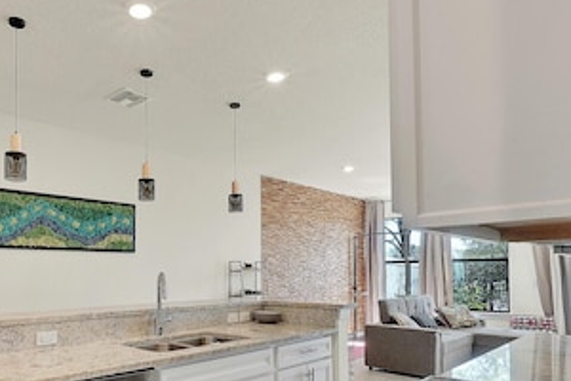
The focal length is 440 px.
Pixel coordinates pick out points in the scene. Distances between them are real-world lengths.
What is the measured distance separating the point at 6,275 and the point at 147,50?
90.5 inches

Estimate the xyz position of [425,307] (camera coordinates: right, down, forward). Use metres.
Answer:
(1.77, 1.67, 6.56)

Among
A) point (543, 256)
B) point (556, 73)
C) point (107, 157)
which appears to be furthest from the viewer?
point (543, 256)

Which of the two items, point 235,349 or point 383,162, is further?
point 383,162

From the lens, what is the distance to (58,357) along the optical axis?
1763 millimetres

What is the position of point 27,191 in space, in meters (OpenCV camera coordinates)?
(-2.40, -0.01, 3.68)

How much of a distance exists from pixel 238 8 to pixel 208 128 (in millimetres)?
2038

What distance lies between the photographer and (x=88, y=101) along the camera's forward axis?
3.59 metres

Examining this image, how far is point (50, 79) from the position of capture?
310cm

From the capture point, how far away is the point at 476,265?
8846 millimetres

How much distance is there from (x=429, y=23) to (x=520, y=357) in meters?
2.60

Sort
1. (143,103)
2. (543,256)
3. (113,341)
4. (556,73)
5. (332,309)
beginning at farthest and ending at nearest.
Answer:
(543,256)
(143,103)
(332,309)
(113,341)
(556,73)

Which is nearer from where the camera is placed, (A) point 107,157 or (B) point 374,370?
(A) point 107,157

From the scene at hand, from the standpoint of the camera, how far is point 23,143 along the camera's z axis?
147 inches

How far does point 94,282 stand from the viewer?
163 inches

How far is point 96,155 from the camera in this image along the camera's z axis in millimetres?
4411

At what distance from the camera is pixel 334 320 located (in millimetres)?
3084

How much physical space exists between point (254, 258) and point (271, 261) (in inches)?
17.8

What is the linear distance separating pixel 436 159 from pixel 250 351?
1939 millimetres

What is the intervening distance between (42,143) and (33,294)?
4.75 feet

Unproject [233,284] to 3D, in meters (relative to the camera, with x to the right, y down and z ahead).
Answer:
(-0.78, 1.33, 6.01)

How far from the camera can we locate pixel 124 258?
177 inches

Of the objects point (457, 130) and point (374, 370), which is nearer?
point (457, 130)
